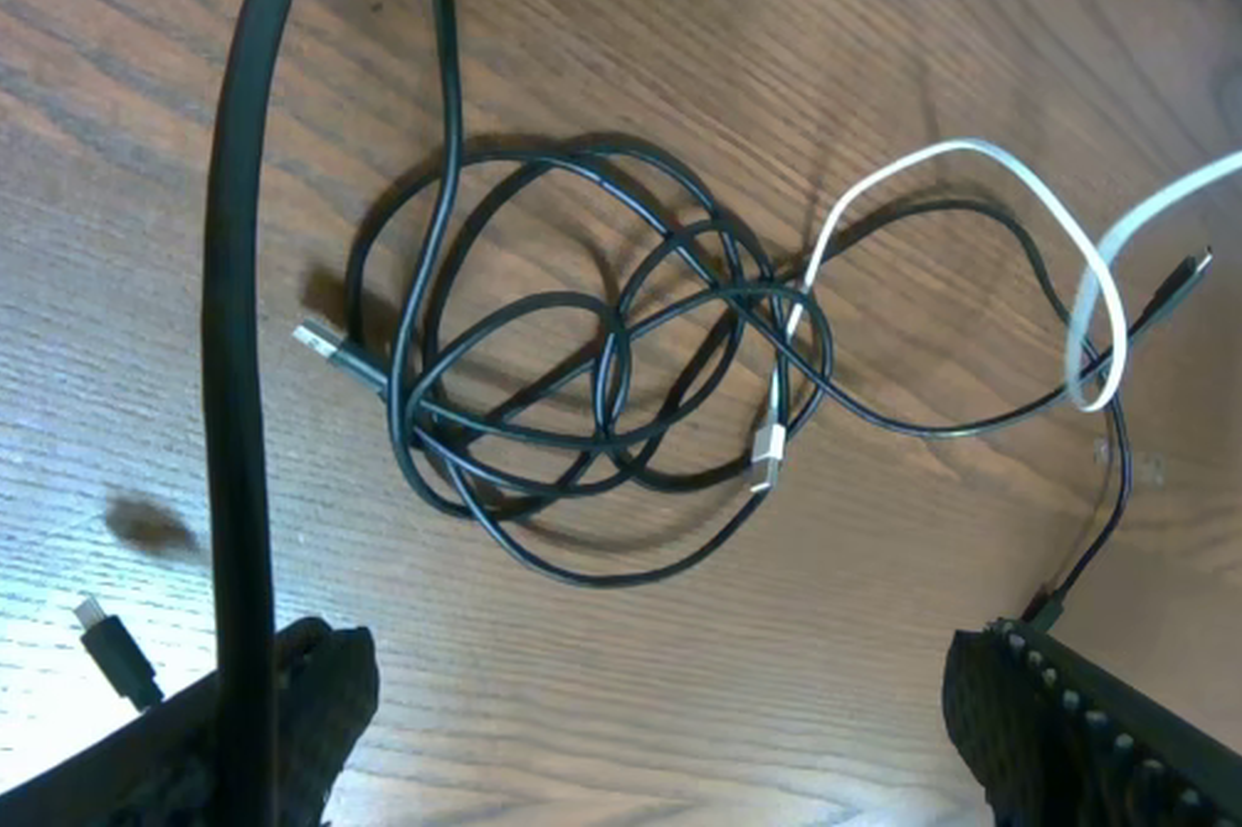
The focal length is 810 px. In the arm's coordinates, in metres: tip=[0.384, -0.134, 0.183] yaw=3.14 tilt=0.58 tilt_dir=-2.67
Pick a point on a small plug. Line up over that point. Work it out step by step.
Small plug: pixel (112, 650)
Spot straight below the gripper: (363, 385)
Offset right in the image ≈ -0.076 m
Offset up in the image ≈ -0.074 m
Image right, in the arm's axes = (cos(yaw), sin(yaw)) = (cos(3.14), sin(3.14)) = (-1.000, 0.002)
Image up, in the arm's axes = (-sin(yaw), cos(yaw)) = (-0.002, -1.000)
Move = offset right × image right + offset up × image up = -0.076 × (-1.000, 0.002) + (-0.074) × (-0.002, -1.000) = (0.076, 0.074) m
New position = tip + move = (0.384, -0.134) + (0.076, 0.074) = (0.460, -0.060) m
Length of the move = √(0.076² + 0.074²) = 0.106 m
Lined up before the move (within 0.02 m)? 0.106 ≥ 0.02, so no
